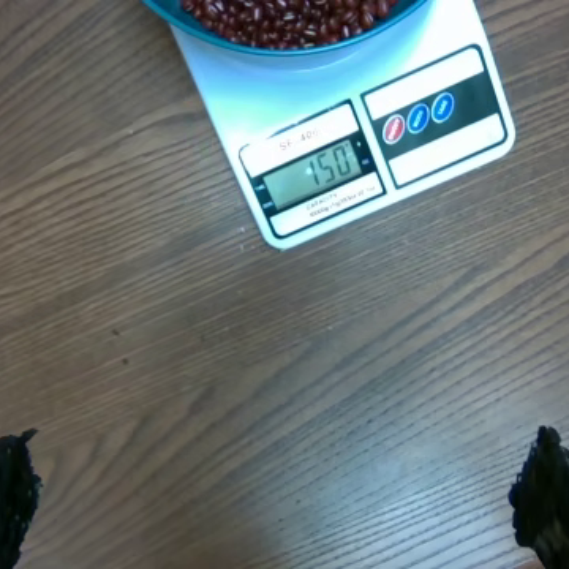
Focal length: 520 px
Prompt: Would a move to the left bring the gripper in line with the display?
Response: no

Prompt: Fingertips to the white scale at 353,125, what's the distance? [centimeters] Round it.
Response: 23 centimetres

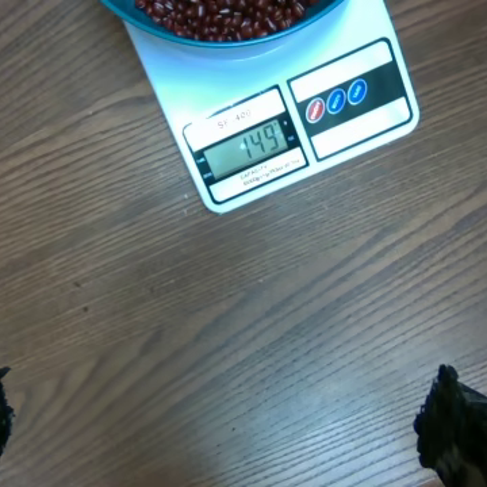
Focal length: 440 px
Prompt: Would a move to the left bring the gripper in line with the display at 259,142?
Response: no

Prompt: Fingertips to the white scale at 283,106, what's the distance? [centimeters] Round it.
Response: 23 centimetres

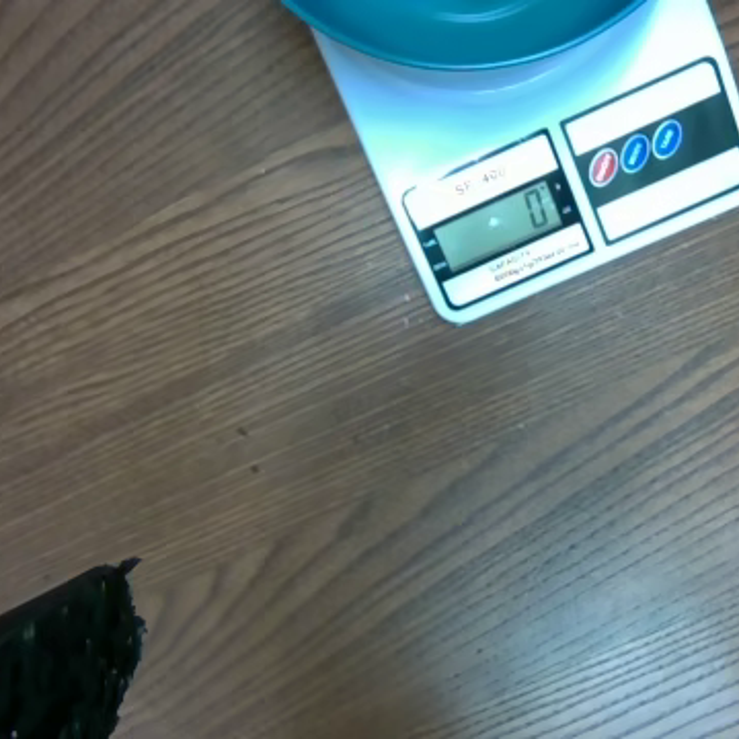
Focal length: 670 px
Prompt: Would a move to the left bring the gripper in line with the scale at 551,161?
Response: no

